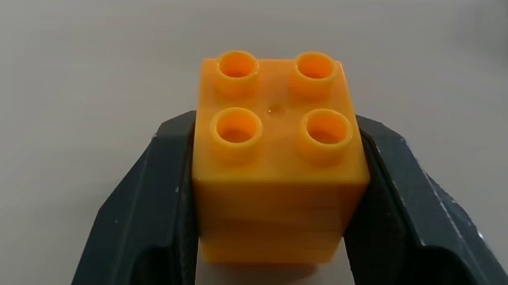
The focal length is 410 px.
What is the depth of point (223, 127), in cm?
7.4
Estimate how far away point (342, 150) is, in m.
0.070
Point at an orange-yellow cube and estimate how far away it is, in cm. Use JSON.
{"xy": [276, 157], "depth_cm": 7.2}
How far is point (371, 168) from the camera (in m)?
0.071
